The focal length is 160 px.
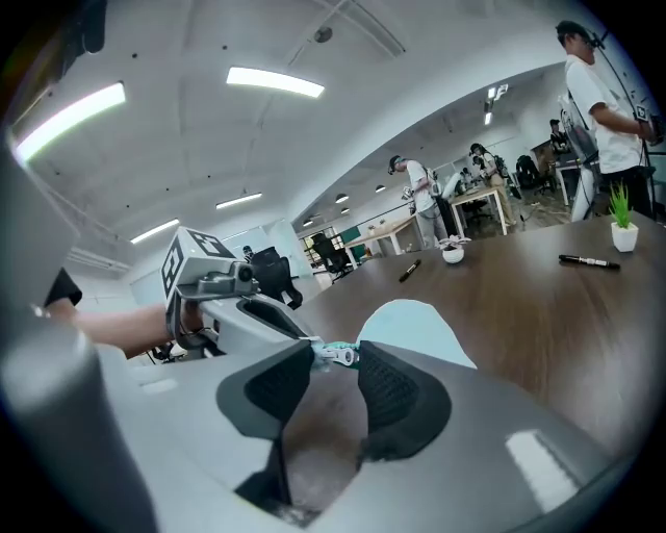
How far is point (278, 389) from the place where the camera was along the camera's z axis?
0.065 meters

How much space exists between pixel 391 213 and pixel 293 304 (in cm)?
223.7

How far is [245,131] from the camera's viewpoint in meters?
2.219

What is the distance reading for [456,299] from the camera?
0.879 ft

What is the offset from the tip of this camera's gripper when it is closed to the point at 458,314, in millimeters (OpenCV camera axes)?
(223, 37, 123)

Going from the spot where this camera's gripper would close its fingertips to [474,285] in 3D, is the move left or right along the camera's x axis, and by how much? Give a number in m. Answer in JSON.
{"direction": "right", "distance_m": 0.301}

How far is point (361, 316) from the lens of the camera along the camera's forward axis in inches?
15.09

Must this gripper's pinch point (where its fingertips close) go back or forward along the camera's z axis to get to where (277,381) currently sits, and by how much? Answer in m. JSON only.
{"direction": "back", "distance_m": 0.042}

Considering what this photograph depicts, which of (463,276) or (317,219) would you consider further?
(317,219)

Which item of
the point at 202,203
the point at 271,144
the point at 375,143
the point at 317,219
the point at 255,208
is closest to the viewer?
the point at 375,143

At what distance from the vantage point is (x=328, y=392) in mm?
204

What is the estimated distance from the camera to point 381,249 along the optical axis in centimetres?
321.6

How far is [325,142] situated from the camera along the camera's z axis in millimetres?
2936

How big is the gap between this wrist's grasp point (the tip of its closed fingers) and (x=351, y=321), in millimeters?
299

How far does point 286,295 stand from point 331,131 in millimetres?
3290

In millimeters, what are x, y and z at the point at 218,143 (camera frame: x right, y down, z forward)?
(-2266, -2321, 2137)

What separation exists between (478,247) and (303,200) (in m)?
4.613

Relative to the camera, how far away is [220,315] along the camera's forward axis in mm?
103

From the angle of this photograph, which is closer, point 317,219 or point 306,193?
point 306,193

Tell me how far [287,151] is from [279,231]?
7.955 feet

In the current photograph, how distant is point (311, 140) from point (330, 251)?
2.693 meters

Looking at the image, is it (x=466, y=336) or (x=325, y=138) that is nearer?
(x=466, y=336)

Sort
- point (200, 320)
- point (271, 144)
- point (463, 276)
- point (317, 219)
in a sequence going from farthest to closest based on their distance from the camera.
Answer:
point (317, 219)
point (271, 144)
point (463, 276)
point (200, 320)

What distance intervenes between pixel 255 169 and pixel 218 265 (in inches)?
177.77

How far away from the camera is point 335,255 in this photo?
118.69 inches

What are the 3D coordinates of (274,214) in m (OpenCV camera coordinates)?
(-2.019, -1.600, 4.808)

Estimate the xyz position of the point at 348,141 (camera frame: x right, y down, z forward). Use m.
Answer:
(0.235, -2.413, 2.619)
